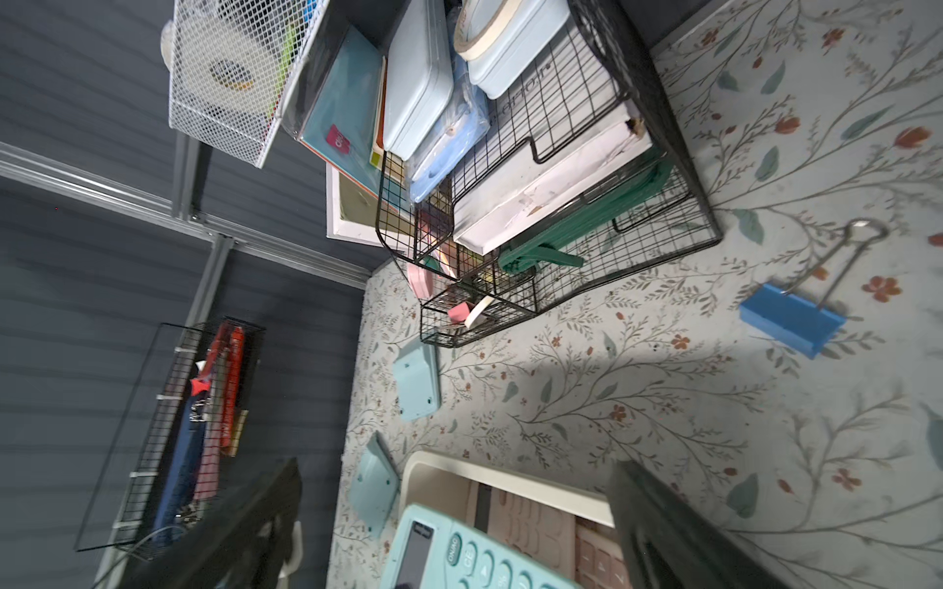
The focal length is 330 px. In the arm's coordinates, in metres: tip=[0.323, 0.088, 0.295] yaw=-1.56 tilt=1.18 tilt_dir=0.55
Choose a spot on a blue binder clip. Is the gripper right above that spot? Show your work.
Blue binder clip: pixel (781, 313)
Where the gripper would land: (746, 468)
Gap right in the picture ≈ 0.055 m
Gap up in the picture ≈ 0.099 m
Picture right, in the arm's axes = (cos(yaw), sin(yaw)) = (cos(-1.56), sin(-1.56)) = (0.011, -1.000)
Picture up, in the arm's axes = (-sin(yaw), cos(yaw)) = (1.000, 0.011)
Move = gap right × picture right + gap up × picture up = 0.055 × (0.011, -1.000) + 0.099 × (1.000, 0.011) = (0.100, -0.054) m
Target = tip + move = (0.323, 0.088) + (0.100, -0.054) = (0.423, 0.034) m
Distance to move = √(0.100² + (-0.054)²) = 0.114 m
Lined up (within 0.02 m)? 0.114 ≥ 0.02, so no
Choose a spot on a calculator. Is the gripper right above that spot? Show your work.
Calculator: pixel (443, 555)
Where the gripper would land: (746, 468)
Gap right in the picture ≈ -0.156 m
Gap up in the picture ≈ -0.055 m
Picture right, in the arm's axes = (cos(yaw), sin(yaw)) = (cos(-1.56), sin(-1.56)) = (0.011, -1.000)
Picture up, in the arm's axes = (-sin(yaw), cos(yaw)) = (1.000, 0.011)
Move = gap right × picture right + gap up × picture up = -0.156 × (0.011, -1.000) + (-0.055) × (1.000, 0.011) = (-0.057, 0.155) m
Target = tip + move = (0.323, 0.088) + (-0.057, 0.155) = (0.266, 0.243) m
Distance to move = √((-0.057)² + 0.155²) = 0.165 m
Lined up (within 0.02 m)? 0.165 ≥ 0.02, so no
